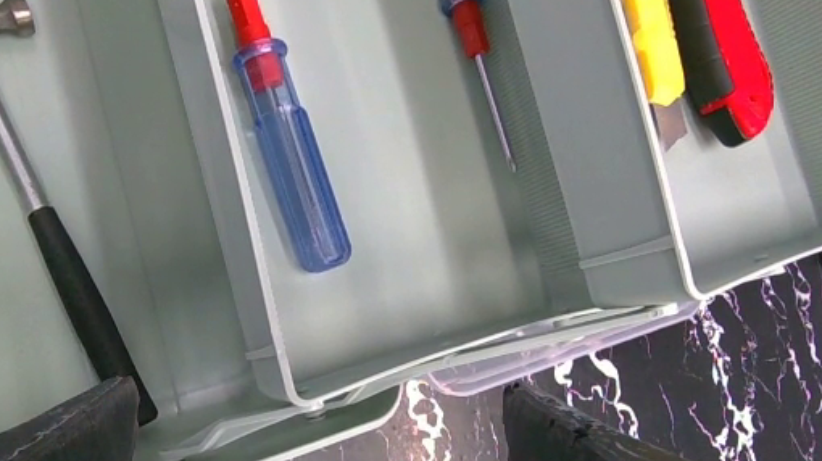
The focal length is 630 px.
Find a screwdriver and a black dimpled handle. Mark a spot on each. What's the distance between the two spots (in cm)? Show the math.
Screwdriver: at (295, 166), depth ≈ 25.5 cm
Black dimpled handle: at (99, 332), depth ≈ 33.4 cm
Offset across the image ≈ 12.9 cm
Depth offset = 33.4 − 25.5 = 7.9 cm
Total distance = √(offset across the image² + depth offset²) = √(12.9² + 7.9²) = 15.1 cm
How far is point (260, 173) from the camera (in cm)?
26.2
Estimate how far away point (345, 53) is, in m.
0.29
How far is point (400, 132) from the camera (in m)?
0.29
